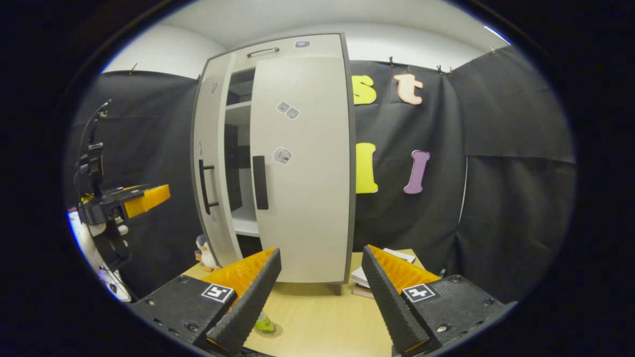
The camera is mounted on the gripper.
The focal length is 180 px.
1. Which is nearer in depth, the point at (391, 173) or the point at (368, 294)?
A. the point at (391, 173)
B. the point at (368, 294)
B
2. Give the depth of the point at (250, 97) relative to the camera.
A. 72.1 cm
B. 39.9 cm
A
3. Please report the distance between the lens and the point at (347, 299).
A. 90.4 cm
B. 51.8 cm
B
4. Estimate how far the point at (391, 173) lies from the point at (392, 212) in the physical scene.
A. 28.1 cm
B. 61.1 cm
A
